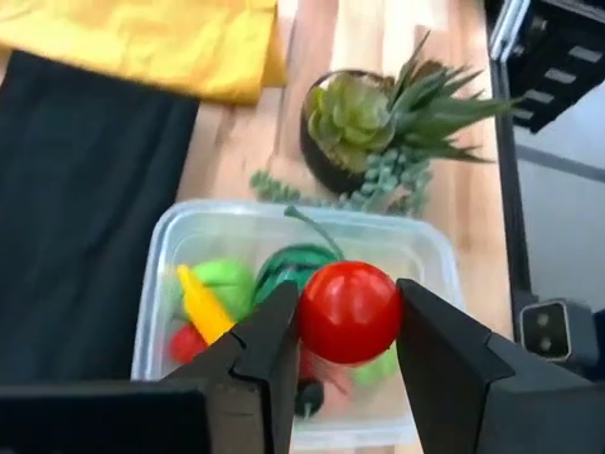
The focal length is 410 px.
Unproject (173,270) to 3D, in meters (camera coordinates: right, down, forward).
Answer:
(-0.076, 0.026, 0.242)

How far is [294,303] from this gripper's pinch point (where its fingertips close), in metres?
0.025

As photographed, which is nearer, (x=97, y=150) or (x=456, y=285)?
(x=456, y=285)

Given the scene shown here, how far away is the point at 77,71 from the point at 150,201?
0.408 feet

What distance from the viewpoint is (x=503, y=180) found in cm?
39.6

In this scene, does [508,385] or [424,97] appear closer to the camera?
[508,385]

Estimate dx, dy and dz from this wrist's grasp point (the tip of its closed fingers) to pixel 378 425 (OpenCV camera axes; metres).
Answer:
(0.025, 0.081, 0.096)

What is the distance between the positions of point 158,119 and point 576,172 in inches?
73.09

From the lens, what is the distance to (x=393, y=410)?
0.286 metres

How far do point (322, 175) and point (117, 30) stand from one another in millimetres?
218

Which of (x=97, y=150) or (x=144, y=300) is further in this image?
(x=97, y=150)

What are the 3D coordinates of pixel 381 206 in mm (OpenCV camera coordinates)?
(59, -16, 307)

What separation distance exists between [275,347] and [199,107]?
0.316 m

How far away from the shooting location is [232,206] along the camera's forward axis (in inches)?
9.00

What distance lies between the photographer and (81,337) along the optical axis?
0.247 meters

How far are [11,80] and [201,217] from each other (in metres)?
0.206

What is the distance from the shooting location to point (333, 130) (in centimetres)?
28.3

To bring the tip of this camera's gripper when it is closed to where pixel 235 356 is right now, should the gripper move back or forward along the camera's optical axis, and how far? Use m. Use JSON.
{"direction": "back", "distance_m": 0.044}

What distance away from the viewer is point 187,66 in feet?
1.149

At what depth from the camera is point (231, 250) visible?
298mm

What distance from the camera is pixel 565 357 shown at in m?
0.279

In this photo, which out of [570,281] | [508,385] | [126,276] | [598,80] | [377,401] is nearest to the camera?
[508,385]

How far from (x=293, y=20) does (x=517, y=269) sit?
324 mm

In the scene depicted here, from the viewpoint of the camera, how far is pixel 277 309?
8.5 cm

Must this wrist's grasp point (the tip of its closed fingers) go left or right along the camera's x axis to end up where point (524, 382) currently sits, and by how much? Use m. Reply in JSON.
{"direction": "right", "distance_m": 0.018}

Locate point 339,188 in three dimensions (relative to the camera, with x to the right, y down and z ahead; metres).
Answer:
(0.028, -0.029, 0.311)

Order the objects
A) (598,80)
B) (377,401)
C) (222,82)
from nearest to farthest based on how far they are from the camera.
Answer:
(377,401)
(222,82)
(598,80)
